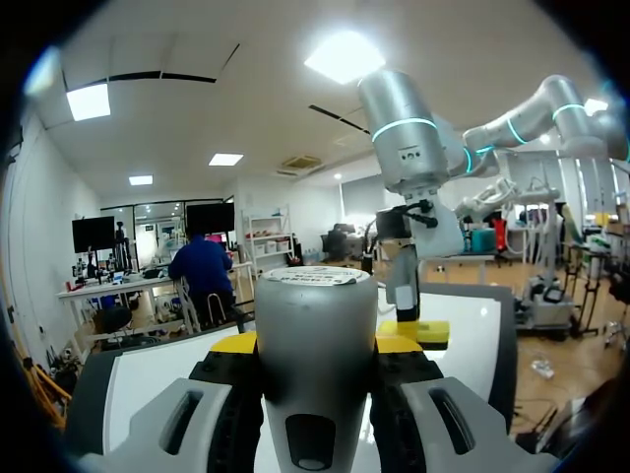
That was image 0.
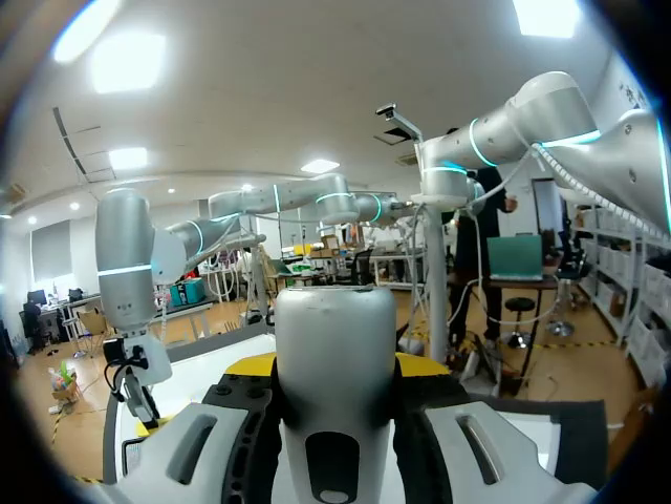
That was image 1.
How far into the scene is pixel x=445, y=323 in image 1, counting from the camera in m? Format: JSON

{"result_m": 1.01}

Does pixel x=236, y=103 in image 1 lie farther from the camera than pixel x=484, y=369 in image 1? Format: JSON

{"result": true}

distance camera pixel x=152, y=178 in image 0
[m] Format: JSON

{"result_m": 3.39}

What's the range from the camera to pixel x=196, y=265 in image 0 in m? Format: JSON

{"result_m": 1.49}

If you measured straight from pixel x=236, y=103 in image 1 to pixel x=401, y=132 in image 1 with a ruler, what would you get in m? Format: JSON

{"result_m": 2.42}

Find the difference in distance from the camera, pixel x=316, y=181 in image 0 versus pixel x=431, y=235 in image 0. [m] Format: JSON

{"result_m": 5.54}

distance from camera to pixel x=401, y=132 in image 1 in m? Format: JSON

{"result_m": 2.97}

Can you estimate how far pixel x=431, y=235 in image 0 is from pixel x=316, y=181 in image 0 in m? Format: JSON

{"result_m": 5.83}

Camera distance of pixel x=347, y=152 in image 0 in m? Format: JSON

{"result_m": 4.10}

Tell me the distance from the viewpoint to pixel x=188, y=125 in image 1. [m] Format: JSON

{"result_m": 1.78}

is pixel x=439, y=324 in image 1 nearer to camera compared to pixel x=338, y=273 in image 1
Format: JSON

{"result": true}

